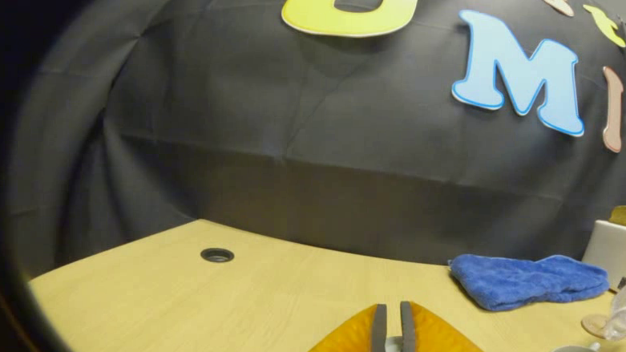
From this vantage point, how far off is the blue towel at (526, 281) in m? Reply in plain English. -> That's 0.273 meters.
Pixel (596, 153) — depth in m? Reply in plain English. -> About 0.353 meters from the camera.
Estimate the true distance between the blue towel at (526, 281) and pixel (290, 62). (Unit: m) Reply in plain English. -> ~0.658 meters
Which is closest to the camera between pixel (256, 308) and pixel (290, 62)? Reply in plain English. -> Pixel (256, 308) is in front.
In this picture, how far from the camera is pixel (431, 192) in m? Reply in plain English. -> It's 0.458 meters away.
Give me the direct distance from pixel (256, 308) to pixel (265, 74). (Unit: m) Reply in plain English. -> Just about 0.488 meters.
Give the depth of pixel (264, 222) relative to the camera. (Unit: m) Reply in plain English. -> Maybe 0.536 meters.
